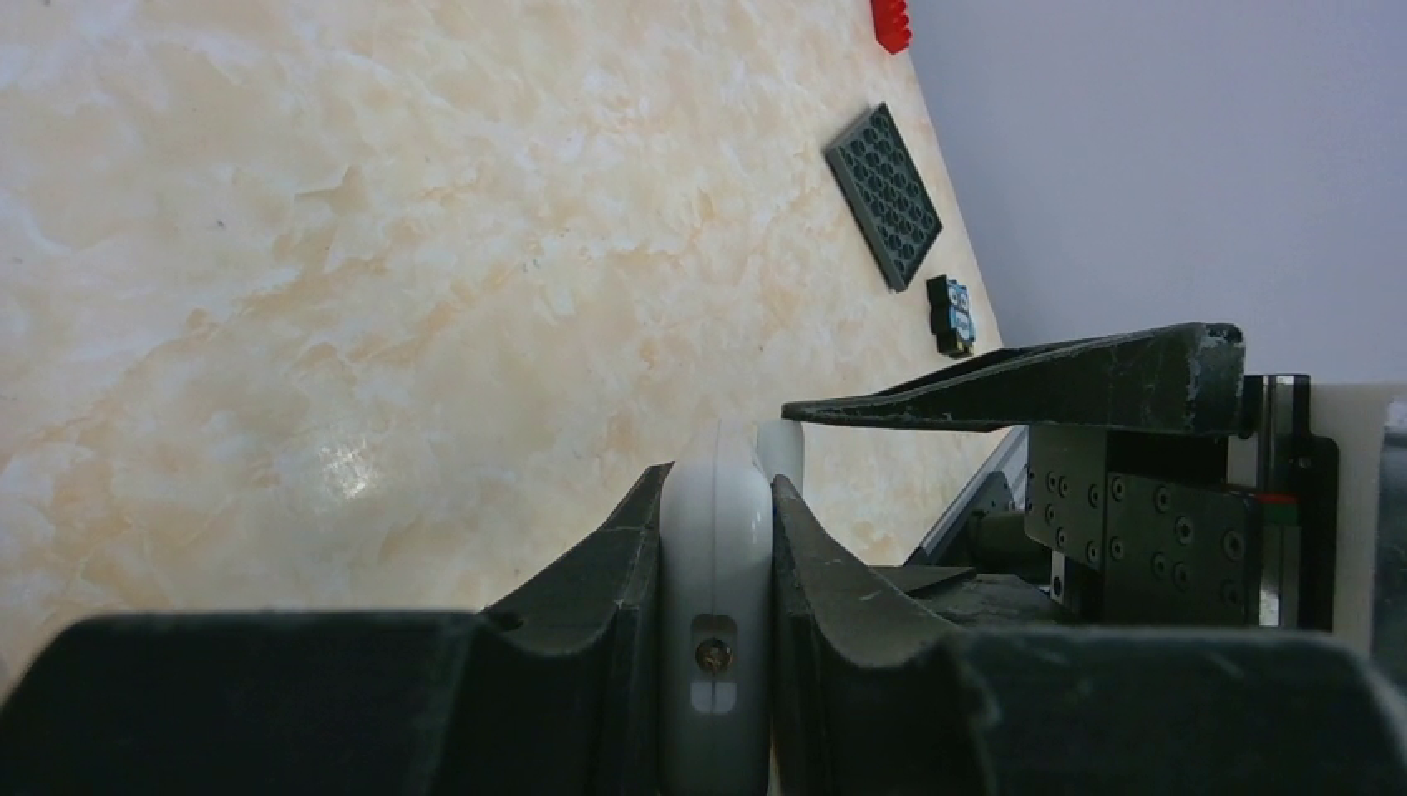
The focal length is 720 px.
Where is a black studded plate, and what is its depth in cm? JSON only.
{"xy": [866, 156], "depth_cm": 58.8}
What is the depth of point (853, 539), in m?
0.476
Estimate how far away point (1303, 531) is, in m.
0.133
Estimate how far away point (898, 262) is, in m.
0.595
